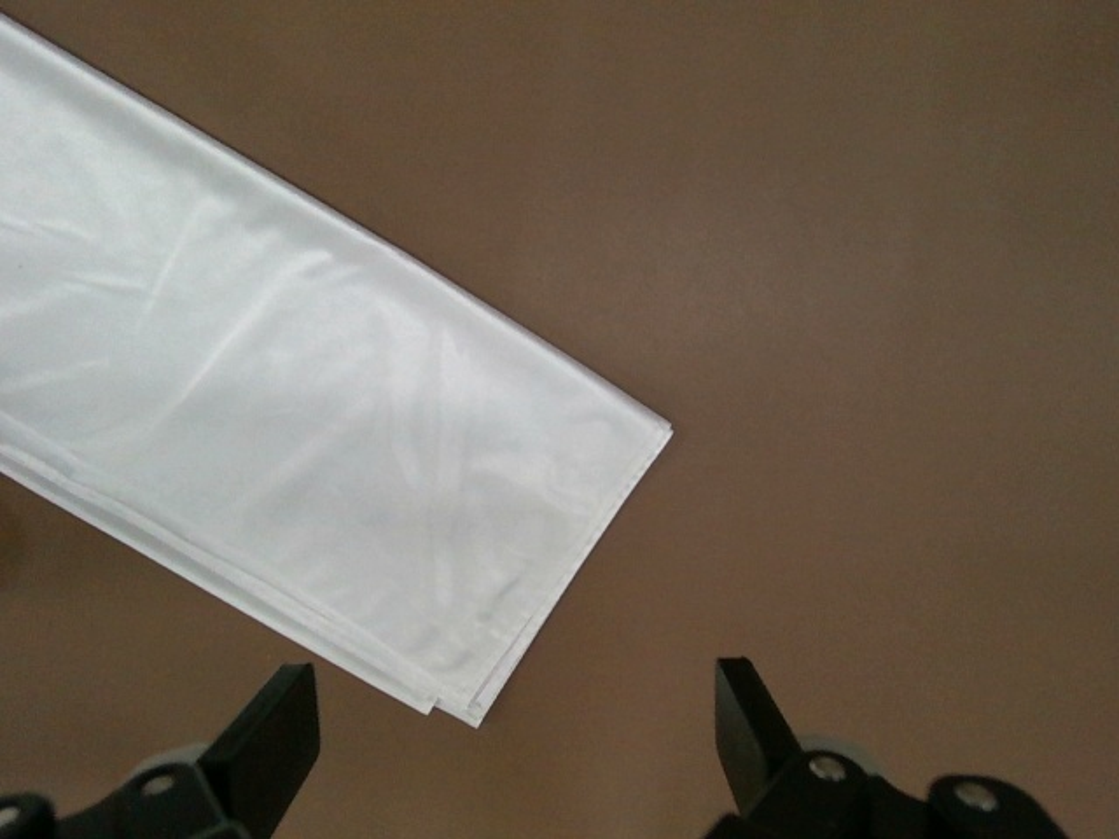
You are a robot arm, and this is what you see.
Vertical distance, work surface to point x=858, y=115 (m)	0.00
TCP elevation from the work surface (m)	0.44
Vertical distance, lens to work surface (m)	0.60
